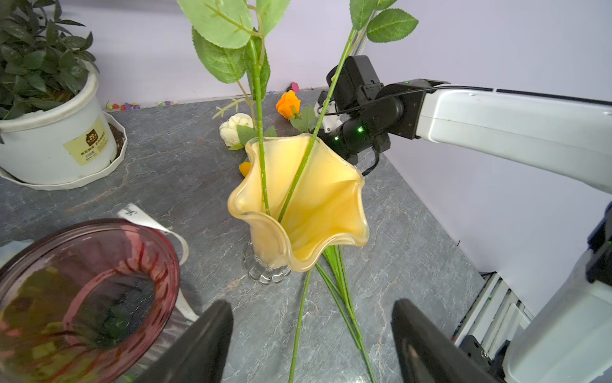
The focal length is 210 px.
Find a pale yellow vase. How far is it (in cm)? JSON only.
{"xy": [308, 206], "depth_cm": 28.6}
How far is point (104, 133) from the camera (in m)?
0.34
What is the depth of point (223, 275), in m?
0.35
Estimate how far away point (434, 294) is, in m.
0.47
